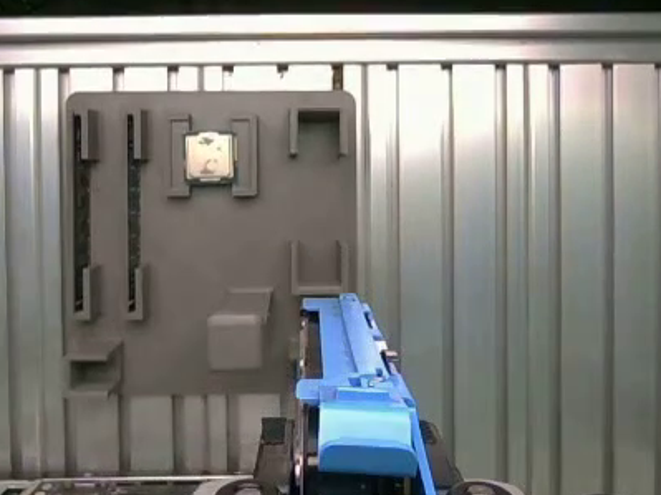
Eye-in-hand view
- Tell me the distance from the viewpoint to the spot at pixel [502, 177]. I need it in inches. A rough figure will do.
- Approximately 19 in
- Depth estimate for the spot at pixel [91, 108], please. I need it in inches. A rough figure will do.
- Approximately 18 in
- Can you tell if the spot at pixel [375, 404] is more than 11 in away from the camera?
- No
